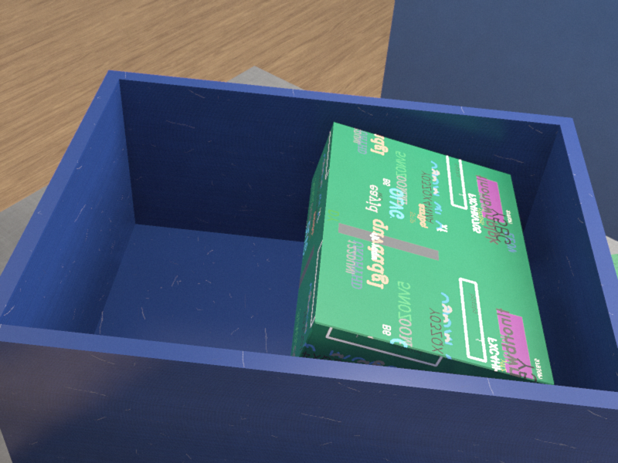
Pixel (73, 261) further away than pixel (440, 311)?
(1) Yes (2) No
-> (1) Yes
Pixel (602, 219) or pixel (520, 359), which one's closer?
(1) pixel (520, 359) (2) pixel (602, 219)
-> (1) pixel (520, 359)
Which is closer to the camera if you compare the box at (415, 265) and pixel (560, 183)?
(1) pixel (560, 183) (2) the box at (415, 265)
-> (2) the box at (415, 265)
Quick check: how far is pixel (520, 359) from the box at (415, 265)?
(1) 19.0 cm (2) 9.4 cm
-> (2) 9.4 cm
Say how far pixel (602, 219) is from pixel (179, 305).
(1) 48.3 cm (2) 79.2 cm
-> (2) 79.2 cm
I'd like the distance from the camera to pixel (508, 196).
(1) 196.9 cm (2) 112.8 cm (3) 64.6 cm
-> (3) 64.6 cm
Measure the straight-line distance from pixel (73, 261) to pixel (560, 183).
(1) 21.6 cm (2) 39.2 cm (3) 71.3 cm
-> (2) 39.2 cm
